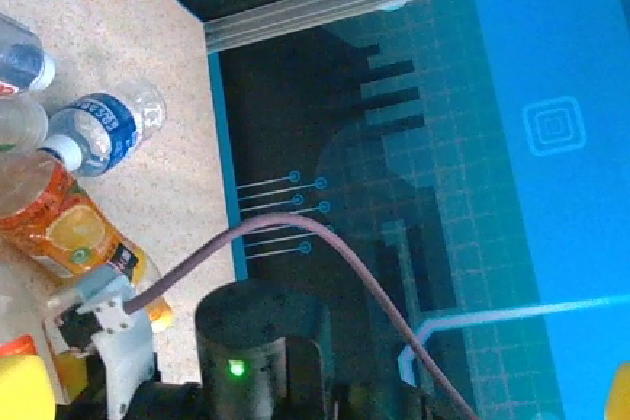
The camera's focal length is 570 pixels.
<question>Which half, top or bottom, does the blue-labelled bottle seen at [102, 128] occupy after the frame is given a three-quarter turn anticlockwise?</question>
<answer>top</answer>
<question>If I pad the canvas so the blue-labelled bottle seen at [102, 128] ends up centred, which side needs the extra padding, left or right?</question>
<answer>left</answer>
